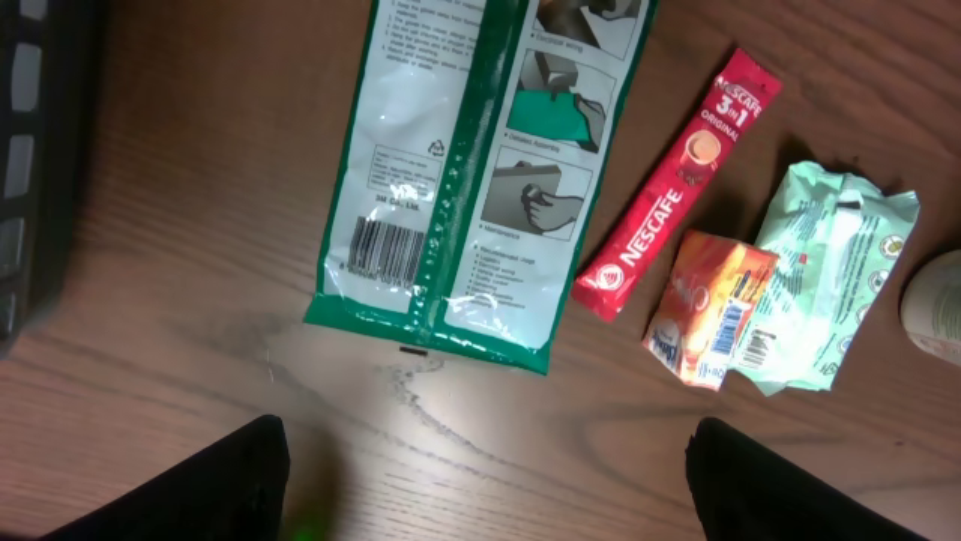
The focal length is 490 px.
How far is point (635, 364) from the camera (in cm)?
29.5
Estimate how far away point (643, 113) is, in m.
0.261
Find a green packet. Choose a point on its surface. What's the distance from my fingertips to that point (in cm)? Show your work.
Where the fingertips would meet: pixel (479, 443), depth ~ 9.5 cm
Green packet: pixel (496, 80), depth ~ 23.8 cm
Ahead = object depth - fingertip depth = 23.8 - 9.5 = 14.3 cm
Right of the fingertips ~ 0.7 cm
Down from the fingertips ~ -12.7 cm
Total distance = sqrt(ahead**2 + right**2 + down**2) = sqrt(14.3**2 + 0.7**2 + (-12.7)**2) = 19.1 cm
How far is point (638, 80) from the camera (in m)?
0.257
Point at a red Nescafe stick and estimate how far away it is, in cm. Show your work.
Location: (745, 89)
Opposite edges: (587, 305), (760, 67)
Span in the image = sqrt((760 - 587)**2 + (305 - 67)**2) = 294 px
Real span ~ 15.4 cm
Depth = focal length * real span / span in the image = 490 * 15.4 / 294 = 25.7 cm
